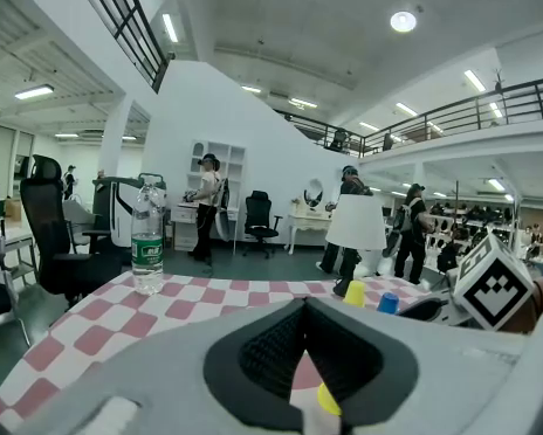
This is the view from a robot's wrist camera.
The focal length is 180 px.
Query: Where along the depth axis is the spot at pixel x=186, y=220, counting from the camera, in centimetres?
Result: 262.9
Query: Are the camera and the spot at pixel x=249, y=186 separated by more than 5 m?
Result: No.
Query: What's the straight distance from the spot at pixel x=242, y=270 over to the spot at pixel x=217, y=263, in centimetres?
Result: 42.0
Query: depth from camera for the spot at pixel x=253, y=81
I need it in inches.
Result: 252.3
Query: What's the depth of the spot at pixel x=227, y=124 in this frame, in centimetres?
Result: 316.8
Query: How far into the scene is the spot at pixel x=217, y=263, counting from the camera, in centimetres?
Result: 260.7
